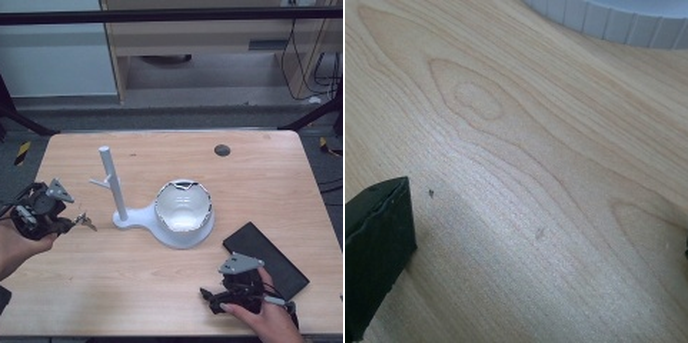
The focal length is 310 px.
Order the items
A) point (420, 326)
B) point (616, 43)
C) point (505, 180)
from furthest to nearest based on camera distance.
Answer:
point (616, 43) > point (505, 180) > point (420, 326)

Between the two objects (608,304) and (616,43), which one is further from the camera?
(616,43)

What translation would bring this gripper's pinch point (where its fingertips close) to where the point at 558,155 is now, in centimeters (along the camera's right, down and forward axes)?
(0.4, -1.2, 0.1)

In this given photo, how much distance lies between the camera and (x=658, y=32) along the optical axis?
131 mm

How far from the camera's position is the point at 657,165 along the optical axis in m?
0.110

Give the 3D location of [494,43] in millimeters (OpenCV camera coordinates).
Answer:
(-10, -58, 141)

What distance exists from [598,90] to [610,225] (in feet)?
0.188

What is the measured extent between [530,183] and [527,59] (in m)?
0.060

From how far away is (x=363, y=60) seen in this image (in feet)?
0.452

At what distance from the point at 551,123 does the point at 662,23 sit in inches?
2.57

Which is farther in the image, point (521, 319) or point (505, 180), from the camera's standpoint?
point (505, 180)

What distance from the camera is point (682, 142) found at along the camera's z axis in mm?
114

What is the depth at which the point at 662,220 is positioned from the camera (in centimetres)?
10.0

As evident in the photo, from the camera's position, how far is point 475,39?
0.143 metres

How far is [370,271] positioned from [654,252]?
80 millimetres

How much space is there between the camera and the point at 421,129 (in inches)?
4.71

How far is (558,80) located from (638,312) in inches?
3.56

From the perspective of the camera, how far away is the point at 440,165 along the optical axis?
11.2cm

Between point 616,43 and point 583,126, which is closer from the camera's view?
point 583,126

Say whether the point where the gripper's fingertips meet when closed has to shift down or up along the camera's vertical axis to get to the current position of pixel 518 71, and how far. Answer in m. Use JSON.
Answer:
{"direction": "up", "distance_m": 0.049}

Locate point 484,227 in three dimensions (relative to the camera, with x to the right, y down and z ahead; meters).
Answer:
(-0.010, 0.018, 0.101)

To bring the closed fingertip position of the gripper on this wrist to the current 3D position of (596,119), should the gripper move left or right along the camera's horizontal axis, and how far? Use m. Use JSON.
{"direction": "right", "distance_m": 0.020}

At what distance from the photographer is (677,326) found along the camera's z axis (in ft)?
0.280

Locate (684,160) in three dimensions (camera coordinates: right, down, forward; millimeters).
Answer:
(61, -4, 110)

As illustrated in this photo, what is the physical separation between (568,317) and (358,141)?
3.80 inches

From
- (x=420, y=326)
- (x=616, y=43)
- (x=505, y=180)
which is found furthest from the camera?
(x=616, y=43)

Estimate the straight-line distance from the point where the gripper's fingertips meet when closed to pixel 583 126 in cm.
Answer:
2.8
